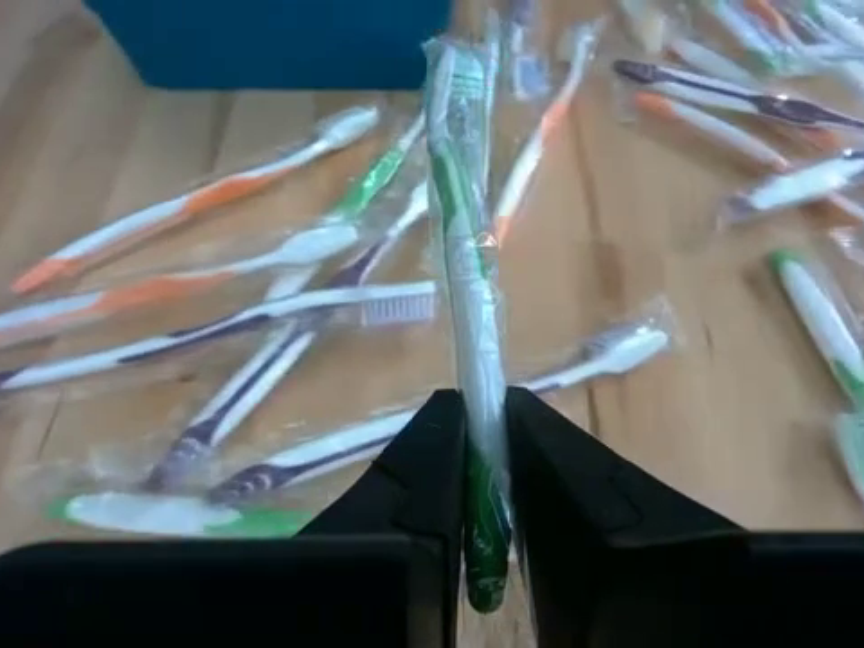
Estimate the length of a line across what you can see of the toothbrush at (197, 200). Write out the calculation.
Actual span ≈ 18.6 cm
Endpoints: (15, 289), (378, 113)
Span in the image = √((378 − 15)² + (289 − 113)²) = 403 px
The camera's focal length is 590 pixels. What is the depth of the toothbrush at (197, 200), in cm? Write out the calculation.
Depth = focal length × actual span ÷ span in the image = 590 × 18.6 ÷ 403 = 27.2 cm
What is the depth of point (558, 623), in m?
0.073
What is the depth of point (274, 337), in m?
0.234
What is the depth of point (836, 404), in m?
0.233
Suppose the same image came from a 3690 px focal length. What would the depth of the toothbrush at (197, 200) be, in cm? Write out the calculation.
Depth = focal length × actual span ÷ span in the image = 3690 × 18.6 ÷ 403 = 170.3 cm
